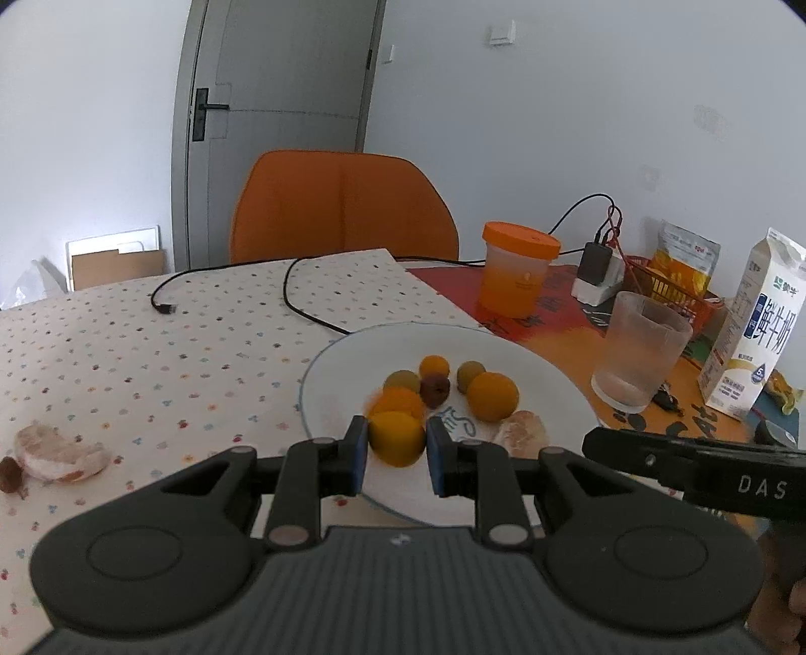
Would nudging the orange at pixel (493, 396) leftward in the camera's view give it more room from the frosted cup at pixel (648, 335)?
yes
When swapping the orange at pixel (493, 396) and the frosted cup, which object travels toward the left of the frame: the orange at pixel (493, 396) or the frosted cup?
the frosted cup
